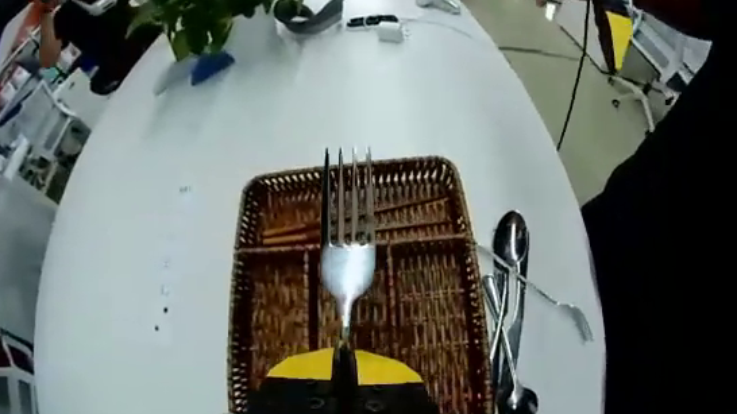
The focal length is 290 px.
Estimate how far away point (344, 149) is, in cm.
39.9
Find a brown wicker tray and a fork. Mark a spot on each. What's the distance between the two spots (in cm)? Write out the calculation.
Brown wicker tray: pixel (419, 317), depth ≈ 28.0 cm
Fork: pixel (347, 267), depth ≈ 12.1 cm
Offset across the image ≈ 11.5 cm
Depth offset = 28.0 - 12.1 = 15.9 cm
Straight-line distance = sqrt(offset across the image^2 + depth offset^2) = sqrt(11.5^2 + 15.9^2) = 19.6 cm
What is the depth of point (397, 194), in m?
0.346
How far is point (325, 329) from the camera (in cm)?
28.6
